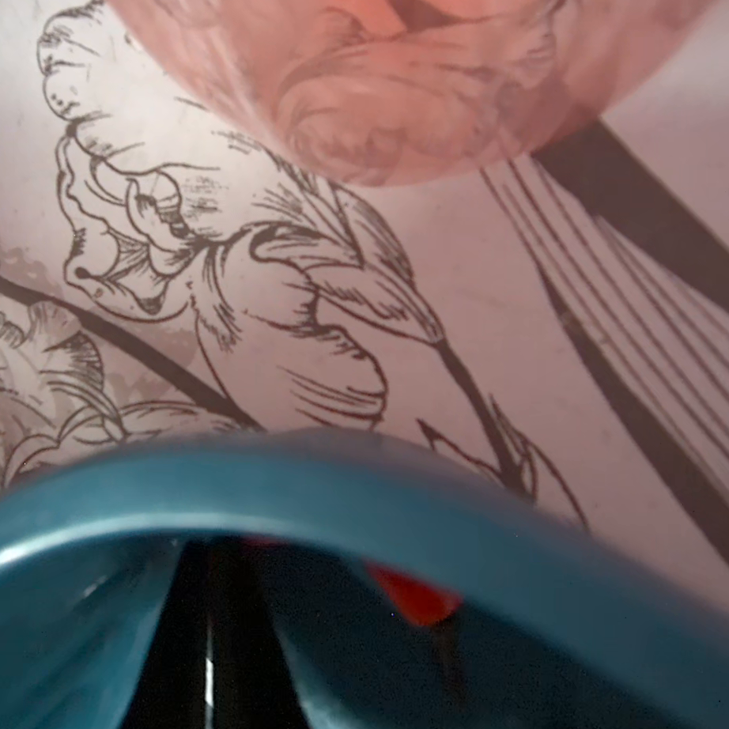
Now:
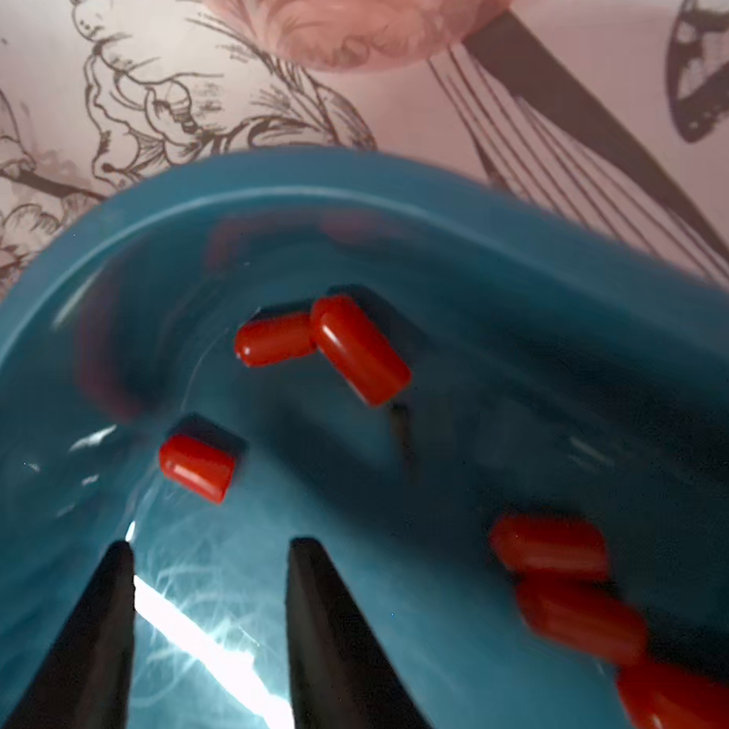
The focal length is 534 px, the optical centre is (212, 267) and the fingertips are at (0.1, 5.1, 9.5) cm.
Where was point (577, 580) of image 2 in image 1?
out of view
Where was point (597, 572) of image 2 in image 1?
out of view
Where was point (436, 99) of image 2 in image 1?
[489, 213]
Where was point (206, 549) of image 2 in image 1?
out of view
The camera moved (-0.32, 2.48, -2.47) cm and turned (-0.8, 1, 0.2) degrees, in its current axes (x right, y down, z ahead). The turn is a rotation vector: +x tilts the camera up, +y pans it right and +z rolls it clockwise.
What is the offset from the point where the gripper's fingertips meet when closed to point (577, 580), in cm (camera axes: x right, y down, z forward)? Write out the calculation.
Match in image 1: out of view, so can't triangulate
Estimated depth ≈ 10.1 cm
Right of the camera ≈ 6.9 cm
Down from the camera ≈ 5.5 cm
Offset = (right, down, depth) - fingertips = (6.9, 5.5, 10.1) - (0.1, 5.1, 9.5) = (6.8, 0.4, 0.6) cm
If I closed now, would that point be between the fingertips? no
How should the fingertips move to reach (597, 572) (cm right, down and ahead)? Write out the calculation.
Match in image 1: out of view, so can't triangulate
Estimated depth ≈ 9.9 cm
Right of the camera ≈ 7.2 cm
Down from the camera ≈ 5.3 cm
Offset = (right, down, depth) - fingertips = (7.2, 5.3, 9.9) - (0.1, 5.1, 9.5) = (7.1, 0.2, 0.4) cm
If I closed now, would that point be between the fingertips? no
